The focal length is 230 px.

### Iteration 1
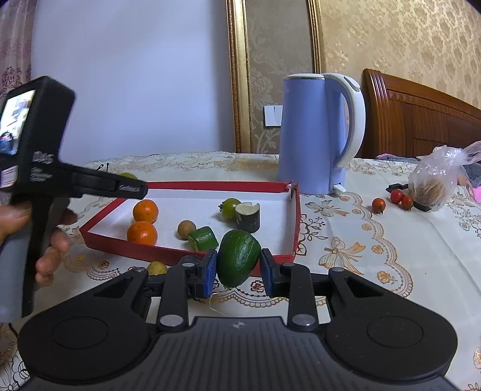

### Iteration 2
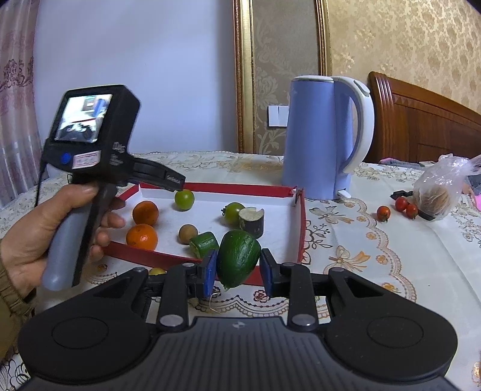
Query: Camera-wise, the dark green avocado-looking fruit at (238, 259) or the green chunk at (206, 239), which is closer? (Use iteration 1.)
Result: dark green avocado-looking fruit
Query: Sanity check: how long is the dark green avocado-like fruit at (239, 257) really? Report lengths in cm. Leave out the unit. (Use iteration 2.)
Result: 3.8
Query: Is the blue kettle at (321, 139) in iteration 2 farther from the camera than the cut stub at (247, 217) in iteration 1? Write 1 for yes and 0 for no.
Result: 1
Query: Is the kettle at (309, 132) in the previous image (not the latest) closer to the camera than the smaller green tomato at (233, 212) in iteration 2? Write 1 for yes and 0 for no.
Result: 0
